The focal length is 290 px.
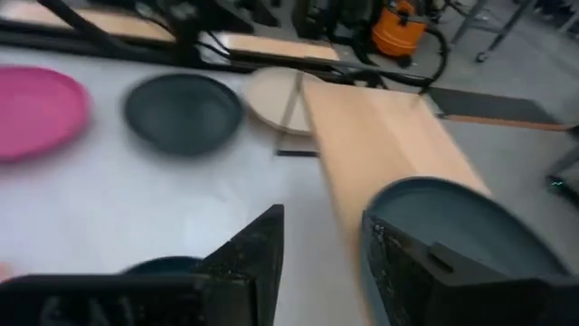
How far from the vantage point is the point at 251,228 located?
85 millimetres

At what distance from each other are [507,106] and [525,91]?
505 mm

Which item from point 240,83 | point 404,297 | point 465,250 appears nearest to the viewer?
point 404,297

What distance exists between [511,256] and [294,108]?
409 mm

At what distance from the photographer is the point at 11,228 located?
0.314 m

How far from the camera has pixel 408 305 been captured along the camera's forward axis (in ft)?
0.232

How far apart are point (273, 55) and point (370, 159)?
43.8 centimetres

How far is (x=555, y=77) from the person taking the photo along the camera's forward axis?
3.151m

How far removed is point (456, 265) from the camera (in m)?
0.062

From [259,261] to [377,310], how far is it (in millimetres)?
181

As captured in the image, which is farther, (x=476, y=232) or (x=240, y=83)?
(x=240, y=83)

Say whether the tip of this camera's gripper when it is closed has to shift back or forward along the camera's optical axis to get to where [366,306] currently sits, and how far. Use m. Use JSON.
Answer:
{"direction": "forward", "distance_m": 0.104}

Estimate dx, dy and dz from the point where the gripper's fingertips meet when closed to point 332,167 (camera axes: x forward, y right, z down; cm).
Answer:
(18.4, 3.1, -1.5)

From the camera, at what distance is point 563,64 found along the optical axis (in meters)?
3.437

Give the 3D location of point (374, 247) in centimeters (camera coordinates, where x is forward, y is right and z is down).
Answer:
(9.0, 2.6, 2.6)

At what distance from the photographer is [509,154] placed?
2.015 m

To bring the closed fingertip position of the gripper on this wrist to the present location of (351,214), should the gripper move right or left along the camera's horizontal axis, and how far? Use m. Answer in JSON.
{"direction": "right", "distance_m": 0.044}

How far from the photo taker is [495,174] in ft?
6.037

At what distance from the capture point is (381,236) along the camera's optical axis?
0.085m

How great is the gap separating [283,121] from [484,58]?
3324 millimetres

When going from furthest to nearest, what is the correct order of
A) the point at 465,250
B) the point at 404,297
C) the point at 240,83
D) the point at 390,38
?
the point at 390,38
the point at 240,83
the point at 465,250
the point at 404,297

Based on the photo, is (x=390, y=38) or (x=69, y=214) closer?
(x=69, y=214)

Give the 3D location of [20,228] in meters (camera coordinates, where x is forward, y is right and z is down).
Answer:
(0.316, -0.295, 0.070)

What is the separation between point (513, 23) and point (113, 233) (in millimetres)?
3893

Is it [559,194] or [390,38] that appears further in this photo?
[390,38]

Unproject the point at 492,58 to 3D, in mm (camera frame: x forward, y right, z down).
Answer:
(3075, 2142, -1118)

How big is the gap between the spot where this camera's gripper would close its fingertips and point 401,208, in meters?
0.189
